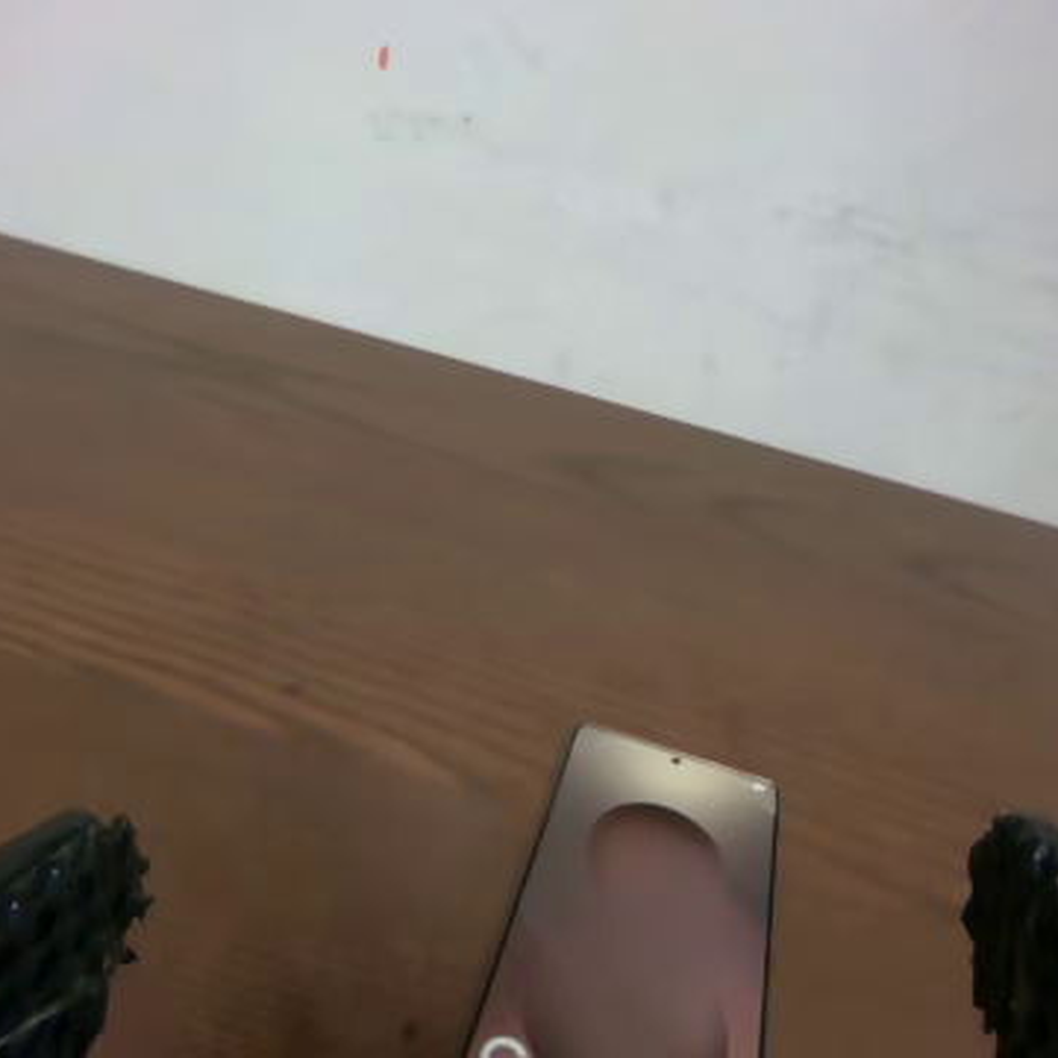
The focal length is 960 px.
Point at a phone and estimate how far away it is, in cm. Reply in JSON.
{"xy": [630, 965], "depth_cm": 27.3}
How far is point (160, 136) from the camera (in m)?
0.582
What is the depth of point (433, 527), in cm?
44.9
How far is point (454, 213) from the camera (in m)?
0.578
